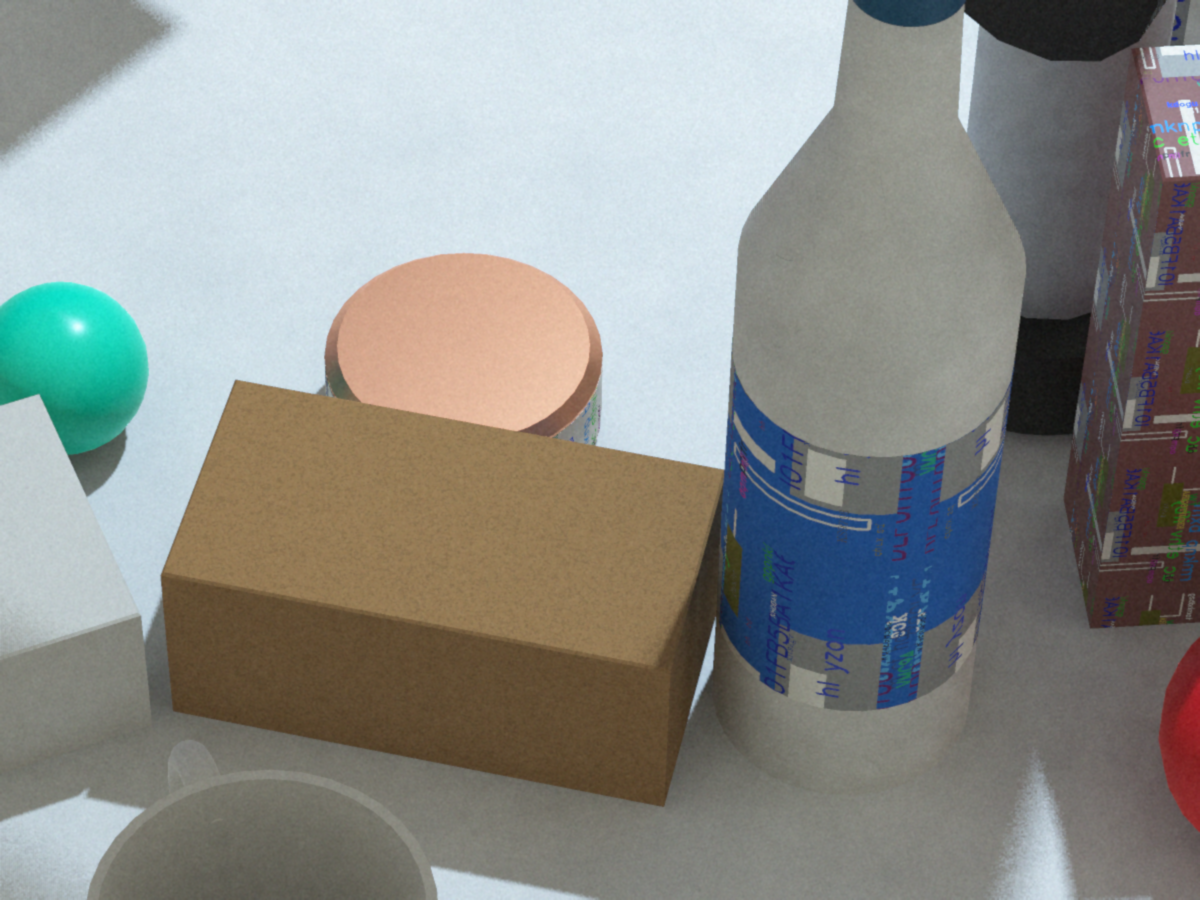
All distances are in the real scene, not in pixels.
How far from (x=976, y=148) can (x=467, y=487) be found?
191 millimetres

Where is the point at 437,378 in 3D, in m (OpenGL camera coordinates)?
(-0.049, 0.022, -1.322)

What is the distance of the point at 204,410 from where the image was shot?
1.359 m

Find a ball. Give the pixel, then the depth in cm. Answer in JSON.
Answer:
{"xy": [73, 360], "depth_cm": 130.8}

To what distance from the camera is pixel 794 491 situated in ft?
3.848

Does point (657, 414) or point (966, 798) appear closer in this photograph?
point (966, 798)

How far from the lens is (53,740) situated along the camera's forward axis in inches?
49.75

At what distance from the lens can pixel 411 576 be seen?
1.233 m

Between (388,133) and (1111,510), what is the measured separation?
0.304 metres

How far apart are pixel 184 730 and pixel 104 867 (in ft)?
0.501

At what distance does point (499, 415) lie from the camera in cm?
131.3

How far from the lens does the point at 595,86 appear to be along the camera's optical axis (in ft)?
4.775

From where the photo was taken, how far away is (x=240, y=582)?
1231mm

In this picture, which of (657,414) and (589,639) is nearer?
(589,639)

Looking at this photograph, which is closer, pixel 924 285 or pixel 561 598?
pixel 924 285

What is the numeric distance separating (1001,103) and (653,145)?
0.595 ft

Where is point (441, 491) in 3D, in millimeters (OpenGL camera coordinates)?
(-45, -12, -1254)

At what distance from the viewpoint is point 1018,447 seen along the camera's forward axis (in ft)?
4.444
